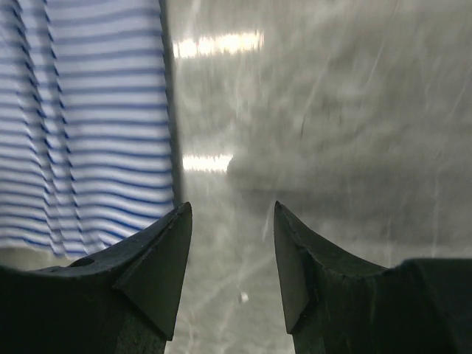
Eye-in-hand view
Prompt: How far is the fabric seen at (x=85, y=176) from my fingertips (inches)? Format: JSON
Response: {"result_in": 4.8}

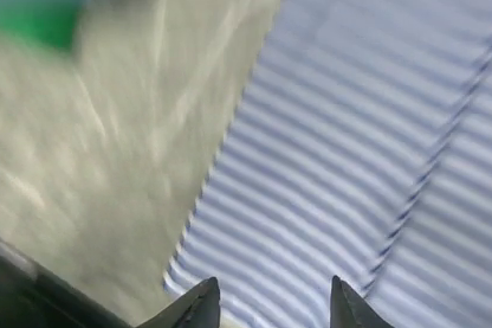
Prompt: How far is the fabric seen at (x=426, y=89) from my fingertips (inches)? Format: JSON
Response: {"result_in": 4.9}

